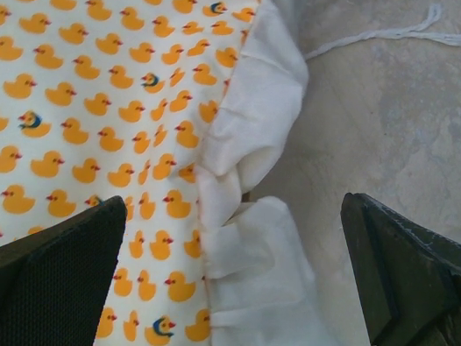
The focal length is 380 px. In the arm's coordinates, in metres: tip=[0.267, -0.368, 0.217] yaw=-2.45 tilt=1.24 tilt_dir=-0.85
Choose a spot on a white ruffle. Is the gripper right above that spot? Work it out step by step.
White ruffle: pixel (258, 269)
Where the gripper would land: (256, 232)
Error right in the picture ~ 0.001 m
Error up in the picture ~ -0.021 m
Picture right, in the arm's axes = (cos(yaw), sin(yaw)) = (cos(-2.45), sin(-2.45)) = (-0.770, -0.638)
Picture up, in the arm's axes = (-sin(yaw), cos(yaw)) = (0.638, -0.770)
Move = error right * picture right + error up * picture up = 0.001 * (-0.770, -0.638) + (-0.021) * (0.638, -0.770) = (-0.014, 0.016) m
New position = tip + move = (0.267, -0.368) + (-0.014, 0.016) = (0.253, -0.352) m
Distance to move = sqrt((-0.014)**2 + 0.016**2) = 0.021 m
Lined up (within 0.02 m)? 0.021 >= 0.02, so no
